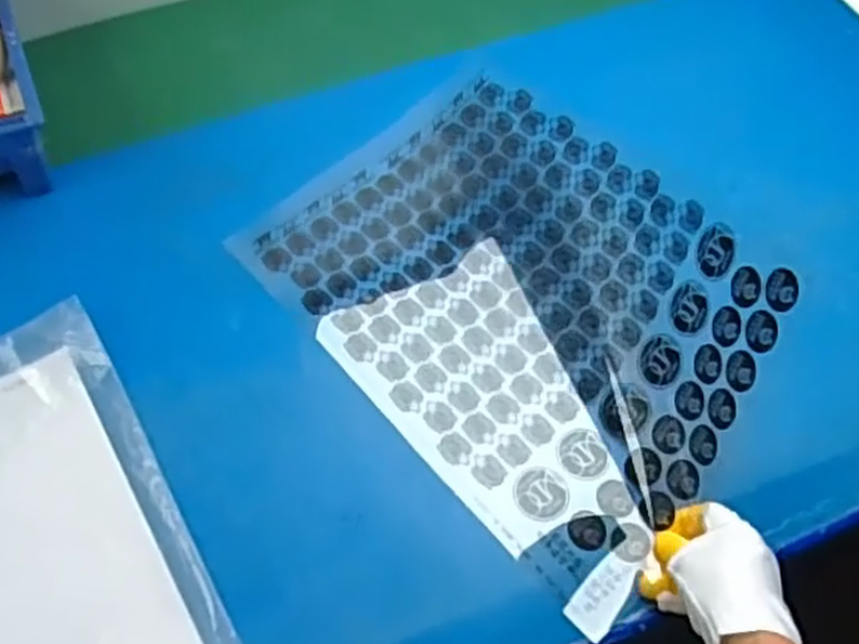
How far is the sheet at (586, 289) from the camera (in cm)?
65.7
